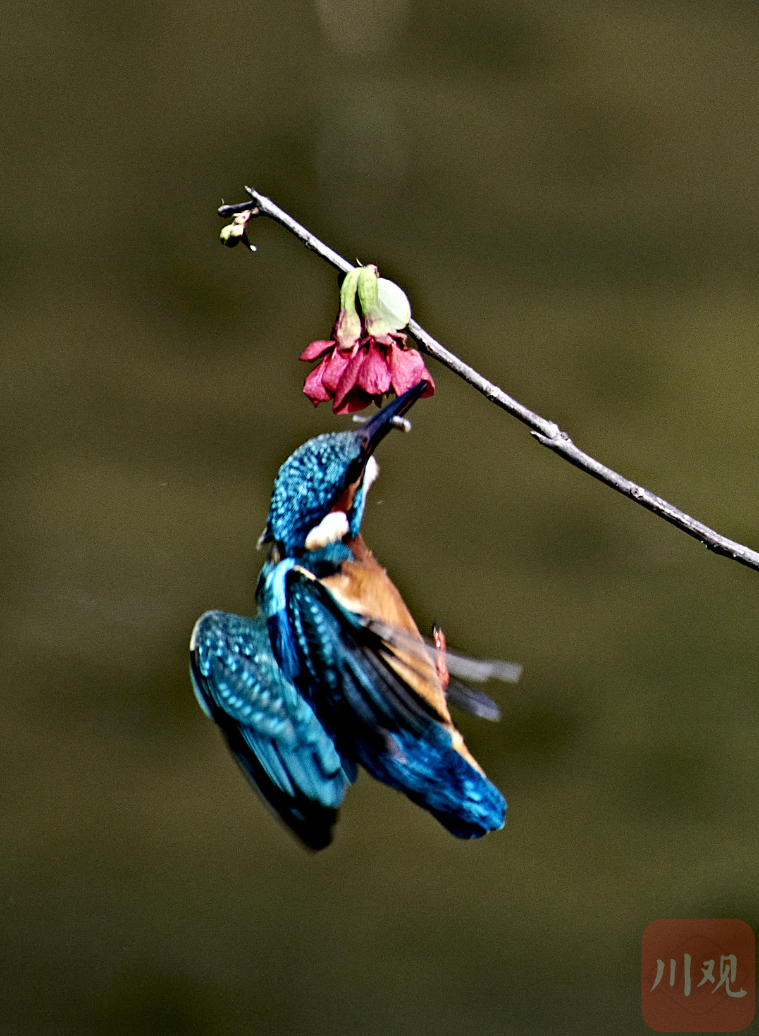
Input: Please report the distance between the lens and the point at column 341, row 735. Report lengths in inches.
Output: The point at column 341, row 735 sits about 16.6 inches away.
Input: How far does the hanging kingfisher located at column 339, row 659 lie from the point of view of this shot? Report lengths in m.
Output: The hanging kingfisher located at column 339, row 659 sits about 0.405 metres away.
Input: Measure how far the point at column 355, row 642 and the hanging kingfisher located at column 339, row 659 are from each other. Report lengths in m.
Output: roughly 0.007 metres
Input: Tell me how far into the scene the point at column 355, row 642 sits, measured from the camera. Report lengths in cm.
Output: The camera is 40.4 centimetres from the point at column 355, row 642.
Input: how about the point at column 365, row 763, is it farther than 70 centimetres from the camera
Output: nope
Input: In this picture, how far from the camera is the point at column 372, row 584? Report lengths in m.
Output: Roughly 0.443 metres.
